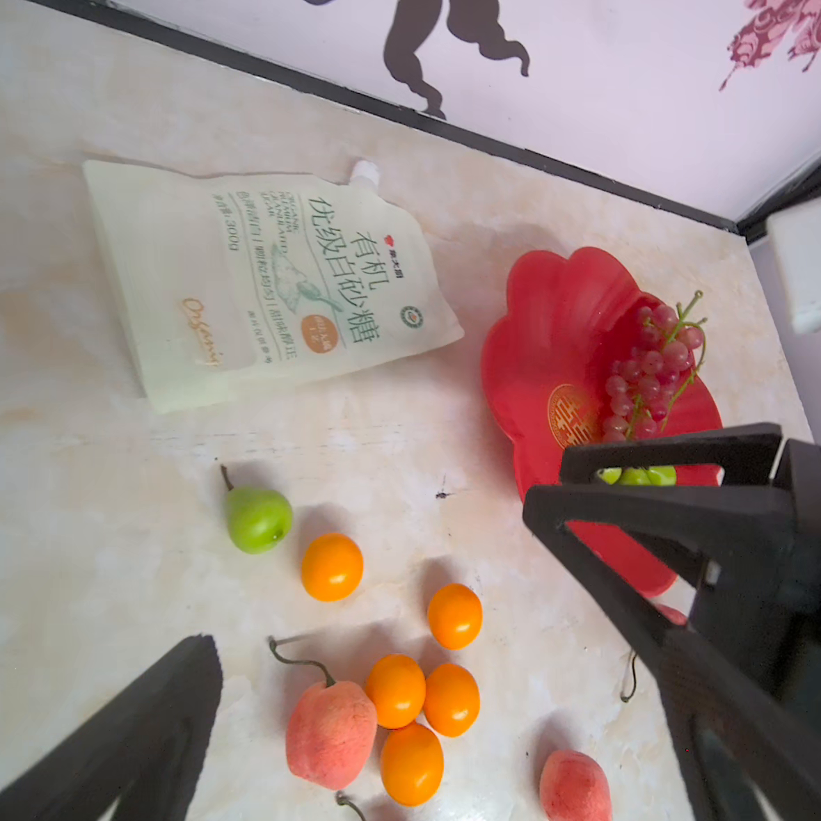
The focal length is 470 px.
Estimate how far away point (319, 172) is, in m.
0.339
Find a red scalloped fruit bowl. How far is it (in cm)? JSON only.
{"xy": [565, 332], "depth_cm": 41.4}
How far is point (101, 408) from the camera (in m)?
0.233
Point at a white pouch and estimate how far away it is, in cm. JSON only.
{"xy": [273, 276], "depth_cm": 29.0}
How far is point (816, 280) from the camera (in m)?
0.116
